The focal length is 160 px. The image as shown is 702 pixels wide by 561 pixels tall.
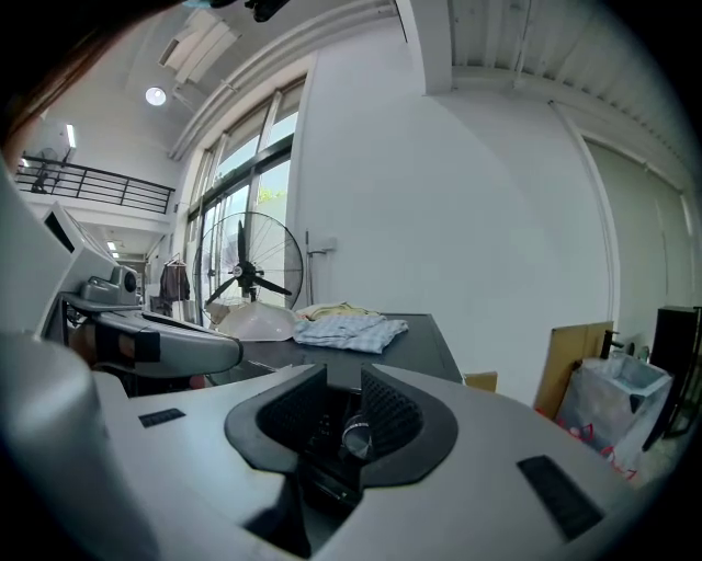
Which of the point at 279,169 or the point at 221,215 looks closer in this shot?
the point at 279,169

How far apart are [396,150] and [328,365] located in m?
1.169

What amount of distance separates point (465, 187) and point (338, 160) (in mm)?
823

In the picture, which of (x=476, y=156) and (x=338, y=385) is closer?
(x=338, y=385)

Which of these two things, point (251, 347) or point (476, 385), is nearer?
point (251, 347)

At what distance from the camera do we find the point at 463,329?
2.458 ft

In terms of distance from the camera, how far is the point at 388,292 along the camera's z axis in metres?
0.895

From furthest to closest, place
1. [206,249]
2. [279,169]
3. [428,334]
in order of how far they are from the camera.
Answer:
[206,249], [279,169], [428,334]

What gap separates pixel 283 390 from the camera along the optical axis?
6.5cm

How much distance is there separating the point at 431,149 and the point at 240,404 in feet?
4.038

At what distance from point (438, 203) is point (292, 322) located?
90.5 cm

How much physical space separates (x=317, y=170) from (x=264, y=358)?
4.036 feet

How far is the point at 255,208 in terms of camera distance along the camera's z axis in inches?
66.81

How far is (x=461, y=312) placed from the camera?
75.5 cm

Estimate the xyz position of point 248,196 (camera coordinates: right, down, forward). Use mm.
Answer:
(-1183, -994, 1654)

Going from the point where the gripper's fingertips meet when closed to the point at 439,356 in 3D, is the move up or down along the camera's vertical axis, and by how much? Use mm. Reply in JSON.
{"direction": "down", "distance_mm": 74}

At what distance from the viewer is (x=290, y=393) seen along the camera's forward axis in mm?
67

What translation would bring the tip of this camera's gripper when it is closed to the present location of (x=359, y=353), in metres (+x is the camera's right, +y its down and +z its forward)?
(0.025, 0.077, 0.178)

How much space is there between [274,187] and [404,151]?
139.6cm

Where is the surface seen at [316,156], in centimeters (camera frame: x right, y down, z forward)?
(-24.5, -93.7, 106.0)

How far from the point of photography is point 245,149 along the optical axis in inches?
74.84

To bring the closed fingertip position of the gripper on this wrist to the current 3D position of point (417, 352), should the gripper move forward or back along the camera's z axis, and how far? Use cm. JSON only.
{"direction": "forward", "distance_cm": 16.5}

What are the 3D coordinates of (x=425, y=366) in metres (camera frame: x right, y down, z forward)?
(0.113, 0.128, 0.219)

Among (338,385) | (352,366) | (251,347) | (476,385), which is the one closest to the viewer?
(338,385)

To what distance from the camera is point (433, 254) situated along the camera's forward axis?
0.805 m

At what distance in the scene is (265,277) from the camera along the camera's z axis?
1.114 metres

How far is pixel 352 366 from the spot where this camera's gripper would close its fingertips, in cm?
15.1
